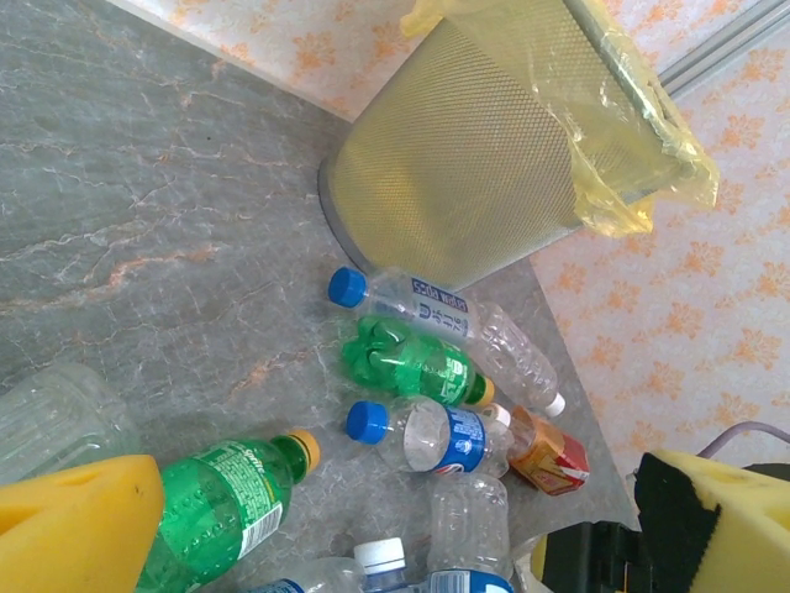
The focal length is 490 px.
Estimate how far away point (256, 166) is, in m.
0.454
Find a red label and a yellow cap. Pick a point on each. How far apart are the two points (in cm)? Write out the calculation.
Red label: at (543, 452), depth ≈ 47.2 cm
Yellow cap: at (306, 449), depth ≈ 31.3 cm
Offset across the image ≈ 21.1 cm
Depth offset = 47.2 - 31.3 = 15.9 cm
Straight-line distance = √(offset across the image² + depth offset²) = √(21.1² + 15.9²) = 26.4 cm
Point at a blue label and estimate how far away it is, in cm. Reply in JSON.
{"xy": [464, 439], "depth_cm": 38.9}
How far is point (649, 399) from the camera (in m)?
0.731
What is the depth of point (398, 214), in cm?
44.2
